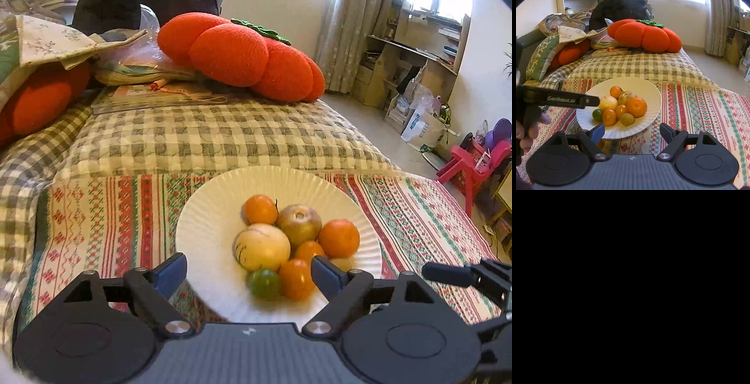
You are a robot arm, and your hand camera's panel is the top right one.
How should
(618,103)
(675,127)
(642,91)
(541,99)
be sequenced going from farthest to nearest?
(642,91)
(618,103)
(675,127)
(541,99)

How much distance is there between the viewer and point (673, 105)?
28.0 centimetres

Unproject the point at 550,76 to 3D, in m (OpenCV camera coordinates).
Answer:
(-0.371, -0.101, 0.378)

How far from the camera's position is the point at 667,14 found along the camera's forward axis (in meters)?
1.681

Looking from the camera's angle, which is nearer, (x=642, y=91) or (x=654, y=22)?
(x=642, y=91)

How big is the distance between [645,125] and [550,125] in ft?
0.976

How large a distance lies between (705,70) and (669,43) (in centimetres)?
129.5

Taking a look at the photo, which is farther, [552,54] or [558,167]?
[552,54]

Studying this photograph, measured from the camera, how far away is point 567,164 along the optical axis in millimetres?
43

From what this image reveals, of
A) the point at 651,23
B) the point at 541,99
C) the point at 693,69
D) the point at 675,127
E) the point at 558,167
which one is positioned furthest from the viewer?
the point at 651,23

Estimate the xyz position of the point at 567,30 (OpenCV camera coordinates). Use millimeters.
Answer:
(-363, -383, 433)

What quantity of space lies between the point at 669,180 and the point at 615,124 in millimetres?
203

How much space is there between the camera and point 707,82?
30.4cm

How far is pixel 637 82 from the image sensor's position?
314mm

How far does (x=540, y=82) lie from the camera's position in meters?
0.392

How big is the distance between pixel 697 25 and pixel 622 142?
261.5cm

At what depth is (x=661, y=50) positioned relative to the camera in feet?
1.343

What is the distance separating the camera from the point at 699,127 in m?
0.218

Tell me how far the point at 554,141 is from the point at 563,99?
6.7cm

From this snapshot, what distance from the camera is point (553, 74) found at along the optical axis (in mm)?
390

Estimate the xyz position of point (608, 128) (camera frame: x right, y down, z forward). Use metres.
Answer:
(-0.049, 0.060, 0.219)

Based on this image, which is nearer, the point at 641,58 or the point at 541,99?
the point at 541,99

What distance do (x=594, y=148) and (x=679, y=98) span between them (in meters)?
0.282
